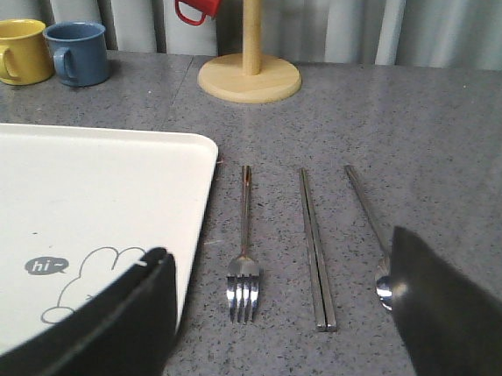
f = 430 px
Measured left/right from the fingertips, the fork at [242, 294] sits 0.031 m to the left.
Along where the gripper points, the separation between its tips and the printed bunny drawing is 0.189 m.
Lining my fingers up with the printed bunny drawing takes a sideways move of 0.140 m to the left.
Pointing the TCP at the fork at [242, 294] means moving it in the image down.
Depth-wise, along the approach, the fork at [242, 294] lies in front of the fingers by 0.168 m.
